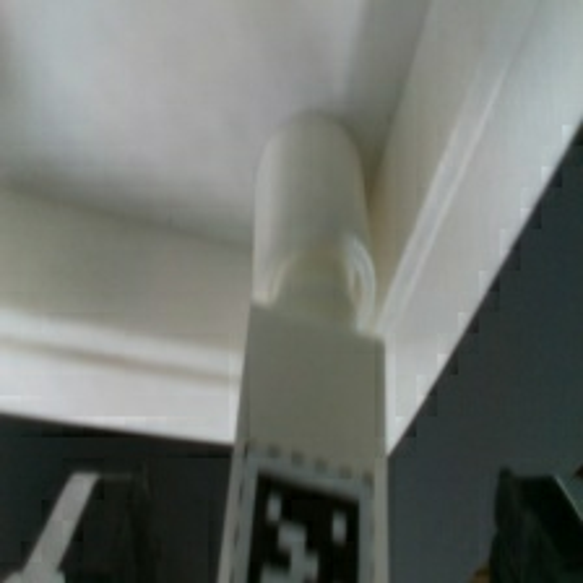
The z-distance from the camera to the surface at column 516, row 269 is 0.16 metres.
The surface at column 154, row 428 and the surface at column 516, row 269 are 0.14 metres apart.
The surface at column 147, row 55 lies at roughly 0.11 metres from the camera.
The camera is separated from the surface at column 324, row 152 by 0.11 metres.
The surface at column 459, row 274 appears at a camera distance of 0.11 metres.
